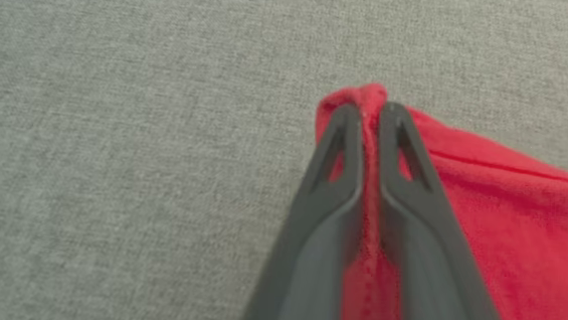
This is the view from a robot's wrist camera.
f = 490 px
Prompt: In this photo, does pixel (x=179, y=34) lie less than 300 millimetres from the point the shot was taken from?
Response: Yes.

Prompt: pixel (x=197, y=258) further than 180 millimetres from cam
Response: No.

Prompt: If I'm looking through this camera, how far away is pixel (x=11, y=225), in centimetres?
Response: Looks like 13.8 centimetres.

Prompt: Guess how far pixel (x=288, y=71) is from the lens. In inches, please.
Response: Roughly 6.5 inches.

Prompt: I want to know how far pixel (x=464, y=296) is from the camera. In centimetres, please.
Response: It's 6.5 centimetres away.

